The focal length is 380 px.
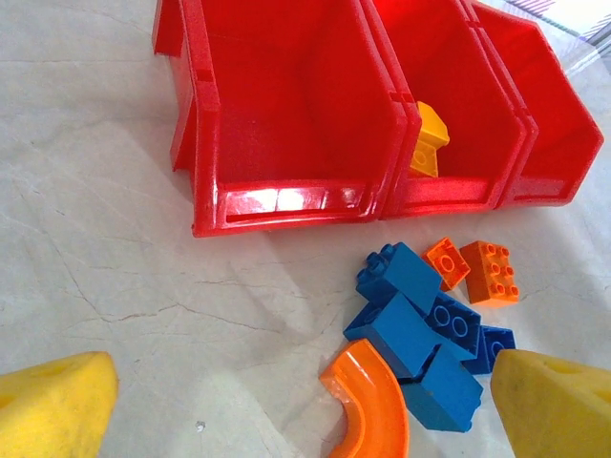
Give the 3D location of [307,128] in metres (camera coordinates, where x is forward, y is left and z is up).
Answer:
(0.285, -0.006, 0.078)

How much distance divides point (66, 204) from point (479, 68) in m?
0.306

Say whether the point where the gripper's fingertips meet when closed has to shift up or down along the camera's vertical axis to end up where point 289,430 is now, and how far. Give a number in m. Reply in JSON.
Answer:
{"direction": "down", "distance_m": 0.071}

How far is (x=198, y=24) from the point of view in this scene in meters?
0.176

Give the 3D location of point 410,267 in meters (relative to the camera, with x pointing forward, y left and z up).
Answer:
(0.238, -0.070, -0.024)

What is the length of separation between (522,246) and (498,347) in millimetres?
135

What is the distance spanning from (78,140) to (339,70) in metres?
0.169

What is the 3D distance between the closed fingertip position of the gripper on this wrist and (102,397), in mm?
48

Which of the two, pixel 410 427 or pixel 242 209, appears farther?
pixel 410 427

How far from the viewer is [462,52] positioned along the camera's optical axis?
30.6 cm

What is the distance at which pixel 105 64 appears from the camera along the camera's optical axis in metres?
0.234

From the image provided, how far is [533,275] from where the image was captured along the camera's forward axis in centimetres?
34.3

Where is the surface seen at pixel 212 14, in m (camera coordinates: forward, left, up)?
(0.266, 0.063, 0.154)

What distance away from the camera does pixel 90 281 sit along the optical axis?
0.604 feet

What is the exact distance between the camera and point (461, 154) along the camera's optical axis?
12.37 inches

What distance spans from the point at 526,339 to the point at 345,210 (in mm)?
203

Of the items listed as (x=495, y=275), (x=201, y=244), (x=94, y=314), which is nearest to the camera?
(x=94, y=314)

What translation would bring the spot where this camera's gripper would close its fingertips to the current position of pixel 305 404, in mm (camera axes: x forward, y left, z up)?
(115, -2, -61)

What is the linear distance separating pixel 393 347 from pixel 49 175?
20.7 cm

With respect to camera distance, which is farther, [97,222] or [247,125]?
[247,125]

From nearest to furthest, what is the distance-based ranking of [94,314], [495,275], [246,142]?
[94,314] → [246,142] → [495,275]

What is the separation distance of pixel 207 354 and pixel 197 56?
0.146 metres

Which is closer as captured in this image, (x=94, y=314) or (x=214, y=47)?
(x=94, y=314)

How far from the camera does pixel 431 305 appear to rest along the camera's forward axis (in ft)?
0.767

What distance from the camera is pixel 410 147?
0.222 metres

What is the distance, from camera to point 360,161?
24.2 cm

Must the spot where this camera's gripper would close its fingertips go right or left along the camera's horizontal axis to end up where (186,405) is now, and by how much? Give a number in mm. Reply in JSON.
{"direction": "left", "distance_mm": 56}
